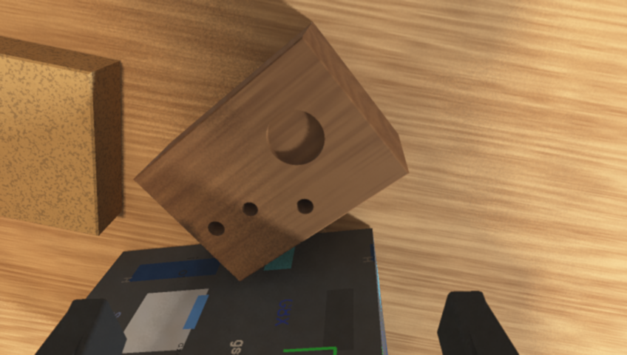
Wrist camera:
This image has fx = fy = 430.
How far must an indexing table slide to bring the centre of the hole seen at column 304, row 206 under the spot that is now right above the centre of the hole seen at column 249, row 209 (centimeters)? 2 centimetres.
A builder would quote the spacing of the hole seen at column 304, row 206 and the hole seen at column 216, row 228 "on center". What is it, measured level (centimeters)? 4 centimetres.
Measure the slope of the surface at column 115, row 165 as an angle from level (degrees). 90°.
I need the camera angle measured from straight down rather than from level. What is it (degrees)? 26°.
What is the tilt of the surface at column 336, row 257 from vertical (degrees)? 0°.
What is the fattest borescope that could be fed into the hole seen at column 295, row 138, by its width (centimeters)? 2 centimetres.
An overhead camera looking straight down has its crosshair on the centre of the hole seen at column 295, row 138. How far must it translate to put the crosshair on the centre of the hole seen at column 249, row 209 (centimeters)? 3 centimetres.
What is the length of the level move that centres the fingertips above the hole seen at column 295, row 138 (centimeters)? 3 centimetres.
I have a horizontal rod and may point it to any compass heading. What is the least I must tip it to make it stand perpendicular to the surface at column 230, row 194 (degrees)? 90°.
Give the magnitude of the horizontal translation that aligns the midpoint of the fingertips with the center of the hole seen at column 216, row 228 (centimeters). 3 centimetres.
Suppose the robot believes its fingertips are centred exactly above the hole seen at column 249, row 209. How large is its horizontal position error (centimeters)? 2 centimetres.
